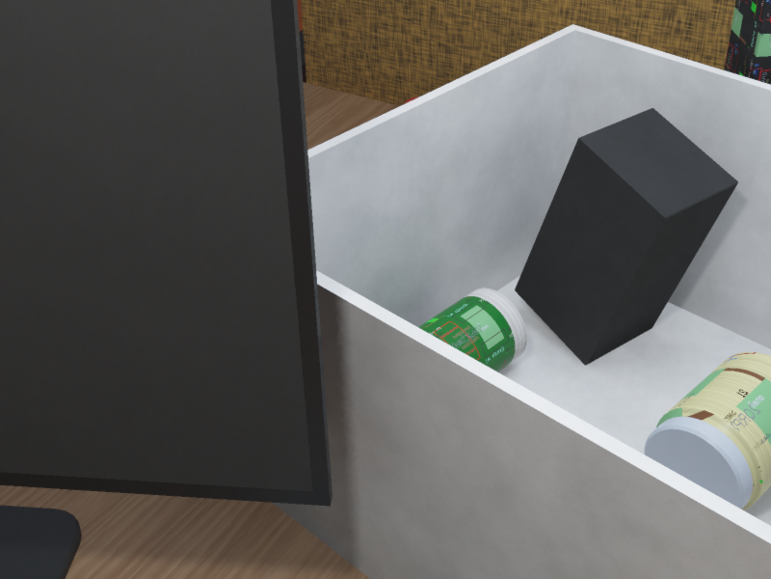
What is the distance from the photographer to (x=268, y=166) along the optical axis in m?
0.473

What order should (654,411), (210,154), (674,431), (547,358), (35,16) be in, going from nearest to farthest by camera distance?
(35,16) → (210,154) → (674,431) → (654,411) → (547,358)

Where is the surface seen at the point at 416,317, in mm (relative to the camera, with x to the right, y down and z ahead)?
(26, 23, 887)

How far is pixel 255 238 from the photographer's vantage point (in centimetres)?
49.6

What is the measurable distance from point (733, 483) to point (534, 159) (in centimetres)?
34.3

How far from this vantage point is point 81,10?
440 mm

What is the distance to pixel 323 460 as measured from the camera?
0.574m

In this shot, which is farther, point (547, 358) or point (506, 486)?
point (547, 358)

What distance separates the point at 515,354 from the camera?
33.38 inches

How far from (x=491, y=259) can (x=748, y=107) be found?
24.6 cm

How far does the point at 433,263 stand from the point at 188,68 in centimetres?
44.6

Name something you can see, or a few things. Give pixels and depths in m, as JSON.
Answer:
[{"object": "jar", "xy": [722, 431], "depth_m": 0.700}]

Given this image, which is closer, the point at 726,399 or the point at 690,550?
the point at 690,550

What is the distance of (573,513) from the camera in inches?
20.63

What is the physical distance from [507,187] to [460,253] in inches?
2.75

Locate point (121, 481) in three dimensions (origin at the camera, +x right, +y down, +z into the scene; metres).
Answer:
(-0.146, 0.106, 0.599)

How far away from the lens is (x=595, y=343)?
85.3 cm

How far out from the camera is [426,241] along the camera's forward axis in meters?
0.854
